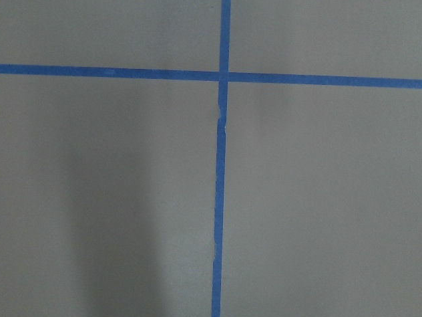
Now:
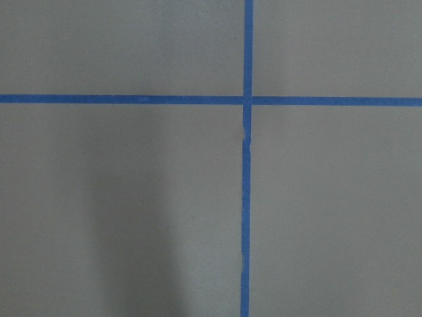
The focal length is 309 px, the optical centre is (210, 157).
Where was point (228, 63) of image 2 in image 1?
[203, 34]
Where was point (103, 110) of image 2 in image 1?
[65, 82]
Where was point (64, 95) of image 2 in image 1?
[21, 66]
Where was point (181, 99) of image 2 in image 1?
[151, 73]
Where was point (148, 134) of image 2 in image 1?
[114, 111]
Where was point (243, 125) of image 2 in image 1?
[218, 103]
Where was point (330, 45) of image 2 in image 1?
[315, 18]
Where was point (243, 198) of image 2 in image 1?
[217, 182]
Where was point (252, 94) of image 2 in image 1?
[229, 70]
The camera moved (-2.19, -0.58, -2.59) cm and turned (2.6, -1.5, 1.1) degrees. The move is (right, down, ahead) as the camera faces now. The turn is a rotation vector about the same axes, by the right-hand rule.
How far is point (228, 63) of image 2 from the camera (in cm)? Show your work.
Same point in image 1: (203, 34)
Lens distortion: small
With the camera's turn undone = (203, 34) rotated by (-2.6, 1.5, -1.1) degrees = (209, 50)
Shift in x = 209 - 228 = -19 px
Pixels from centre = 209 - 210 = -1 px
Depth = (focal length · move right - pixels from centre · move ahead) / shift = (309 · (-2.19) - (-1) · (-2.59)) / (-19) = (-676.71 - 2.59) / (-19) = -679.3 / (-19) = 35.8 cm
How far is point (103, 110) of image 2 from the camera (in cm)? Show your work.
Same point in image 1: (65, 82)
Lens distortion: small
With the camera's turn undone = (65, 82) rotated by (-2.6, 1.5, -1.1) degrees = (75, 100)
Shift in x = 75 - 103 = -28 px
Pixels from centre = 75 - 210 = -135 px
Depth = (focal length · move right - pixels from centre · move ahead) / shift = (309 · (-2.19) - (-135) · (-2.59)) / (-28) = (-676.71 - 349.65) / (-28) = -1026.36 / (-28) = 36.7 cm
